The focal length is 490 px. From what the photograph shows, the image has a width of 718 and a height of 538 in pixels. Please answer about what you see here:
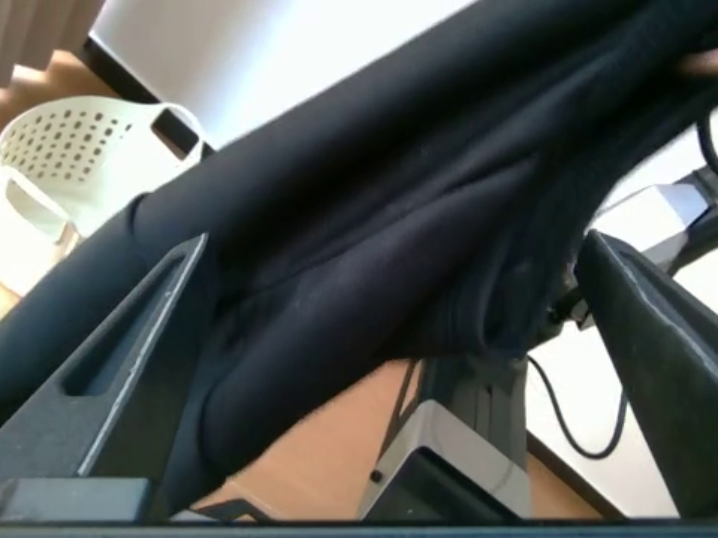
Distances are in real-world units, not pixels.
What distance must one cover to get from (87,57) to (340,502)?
5.034 ft

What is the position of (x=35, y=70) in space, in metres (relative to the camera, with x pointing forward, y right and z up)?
(1.389, -0.929, 0.570)

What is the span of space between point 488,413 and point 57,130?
1058mm

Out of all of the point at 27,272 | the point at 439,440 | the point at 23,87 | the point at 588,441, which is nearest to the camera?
the point at 439,440

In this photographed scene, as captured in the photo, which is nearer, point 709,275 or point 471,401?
point 471,401

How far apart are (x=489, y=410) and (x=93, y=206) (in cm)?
110.0

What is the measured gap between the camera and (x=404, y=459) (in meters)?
0.411

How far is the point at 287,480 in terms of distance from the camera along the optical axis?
4.109 ft

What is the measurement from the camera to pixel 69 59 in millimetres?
1499

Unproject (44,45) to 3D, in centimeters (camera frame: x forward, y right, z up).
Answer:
(126.7, -82.4, 58.6)

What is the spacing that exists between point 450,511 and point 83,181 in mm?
1145

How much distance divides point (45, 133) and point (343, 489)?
113.9 cm

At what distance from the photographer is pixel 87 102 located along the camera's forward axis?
1.052 meters

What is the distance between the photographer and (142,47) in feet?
4.816

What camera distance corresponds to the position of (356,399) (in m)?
1.541

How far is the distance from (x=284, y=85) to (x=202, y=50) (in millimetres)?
266

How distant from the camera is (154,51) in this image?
1.470 metres

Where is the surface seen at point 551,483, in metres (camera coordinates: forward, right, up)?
(2.054, 0.823, -0.920)

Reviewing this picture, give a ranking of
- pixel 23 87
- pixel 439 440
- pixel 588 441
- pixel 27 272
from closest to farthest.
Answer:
1. pixel 439 440
2. pixel 27 272
3. pixel 23 87
4. pixel 588 441

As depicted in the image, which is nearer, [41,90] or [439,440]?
[439,440]

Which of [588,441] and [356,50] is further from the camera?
[588,441]

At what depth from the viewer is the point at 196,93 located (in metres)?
1.521

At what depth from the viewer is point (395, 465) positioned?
0.416 m
